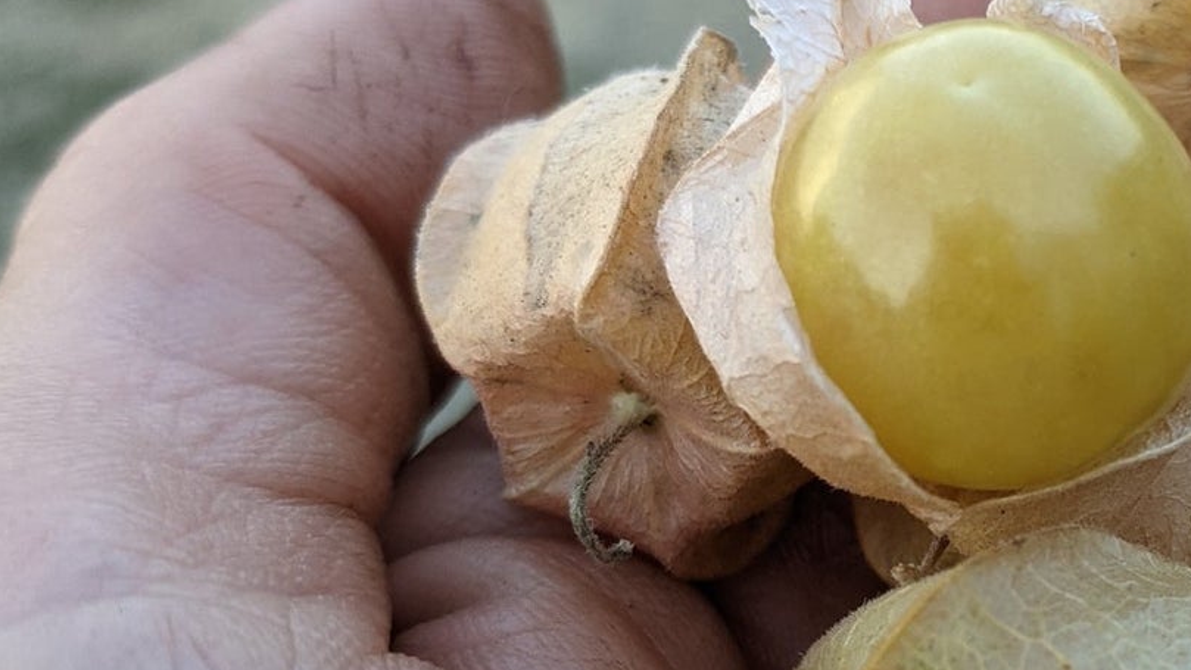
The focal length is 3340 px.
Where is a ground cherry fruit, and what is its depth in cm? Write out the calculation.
Location: (994, 251)
Endpoints: (882, 44), (1100, 457)
Size in pixels = sqrt((1100 - 882)**2 + (457 - 44)**2) = 467 px
True size ~ 2.0 cm
Distance = focal length * true size / size in pixels = 3340 * 2.0 / 467 = 14.3 cm
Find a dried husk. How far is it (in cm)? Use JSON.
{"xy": [832, 436], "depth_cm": 15.0}
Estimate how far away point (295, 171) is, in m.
0.175
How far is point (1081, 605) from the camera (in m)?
0.149
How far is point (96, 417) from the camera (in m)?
0.157
